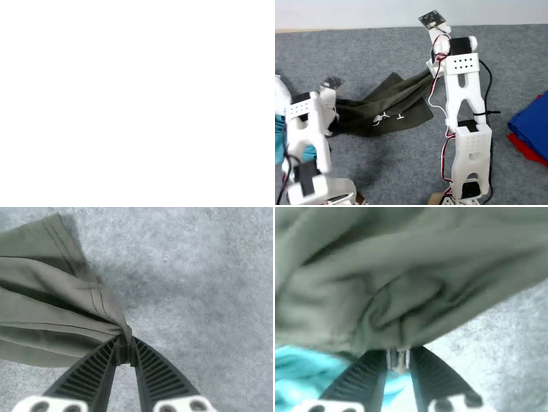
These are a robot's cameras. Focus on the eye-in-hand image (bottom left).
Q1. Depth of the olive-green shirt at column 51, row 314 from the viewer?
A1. ~17.7 cm.

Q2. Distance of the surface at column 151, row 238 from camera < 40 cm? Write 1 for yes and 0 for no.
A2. 1

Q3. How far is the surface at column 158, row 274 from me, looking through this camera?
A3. ~22.9 cm.

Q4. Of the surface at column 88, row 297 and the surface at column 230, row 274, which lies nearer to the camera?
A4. The surface at column 88, row 297.

